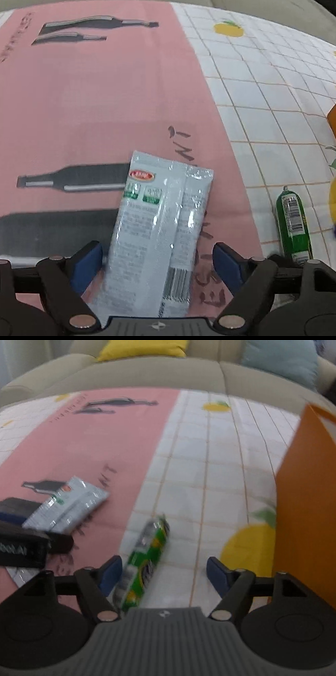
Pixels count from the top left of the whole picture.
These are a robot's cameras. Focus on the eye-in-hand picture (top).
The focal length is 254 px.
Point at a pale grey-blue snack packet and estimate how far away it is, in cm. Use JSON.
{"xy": [156, 220], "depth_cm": 15.5}
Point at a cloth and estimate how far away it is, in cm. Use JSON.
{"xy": [258, 79], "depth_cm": 28.2}
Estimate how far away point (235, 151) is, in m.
0.217
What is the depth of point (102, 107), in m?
0.220
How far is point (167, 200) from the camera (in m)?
0.161
